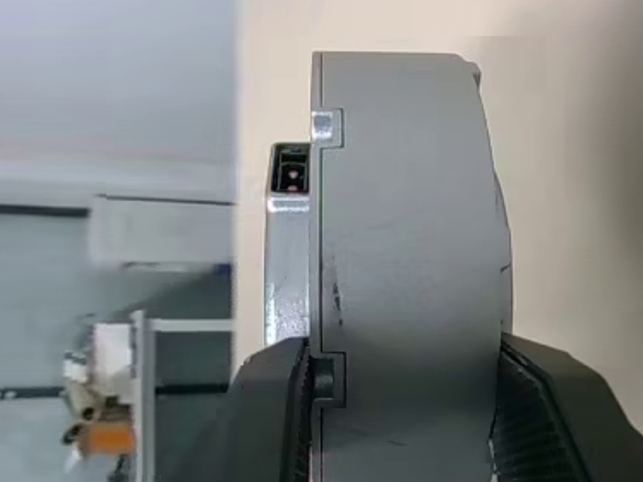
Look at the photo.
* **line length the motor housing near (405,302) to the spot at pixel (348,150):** 0.9in
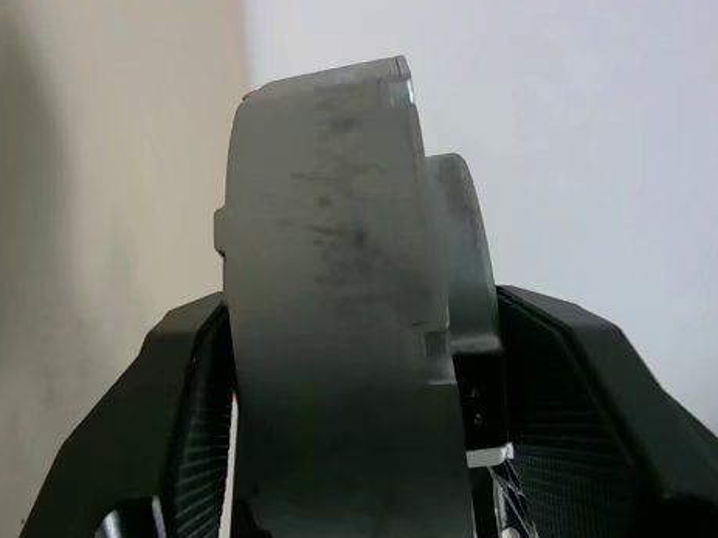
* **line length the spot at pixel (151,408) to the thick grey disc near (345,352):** 1.0in
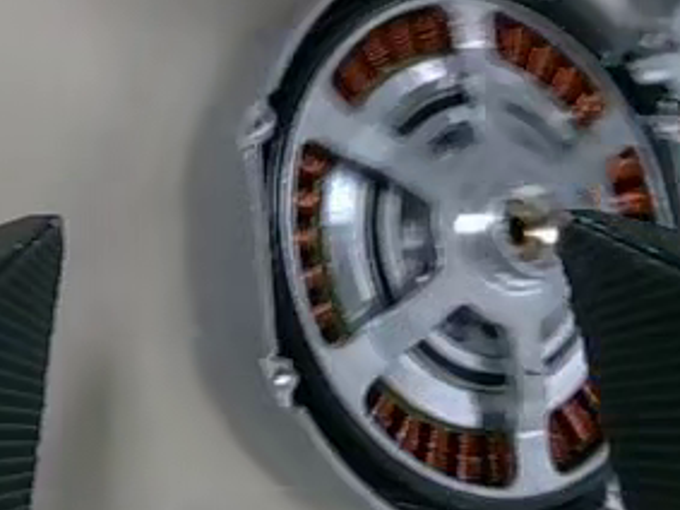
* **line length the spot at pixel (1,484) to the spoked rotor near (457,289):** 3.7in
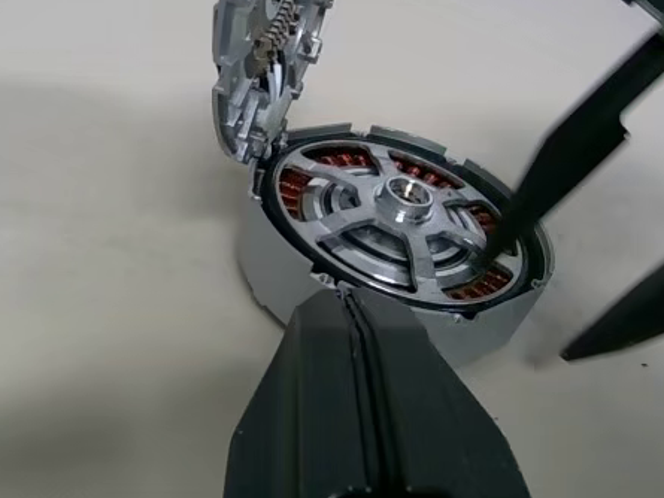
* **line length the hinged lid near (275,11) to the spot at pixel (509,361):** 4.8in
